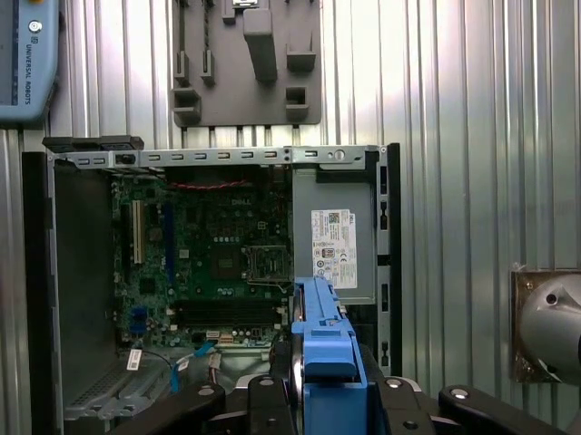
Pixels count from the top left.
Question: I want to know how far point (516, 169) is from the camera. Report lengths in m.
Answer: 0.504 metres.

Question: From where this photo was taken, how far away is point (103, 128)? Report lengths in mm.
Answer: 512 millimetres.

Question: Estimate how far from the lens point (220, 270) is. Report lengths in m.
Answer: 0.493 metres.

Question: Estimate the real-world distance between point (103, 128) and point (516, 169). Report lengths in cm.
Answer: 59.3 centimetres.

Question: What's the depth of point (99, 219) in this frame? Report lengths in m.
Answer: 0.457 metres.

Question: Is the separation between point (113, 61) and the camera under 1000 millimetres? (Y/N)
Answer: Y.

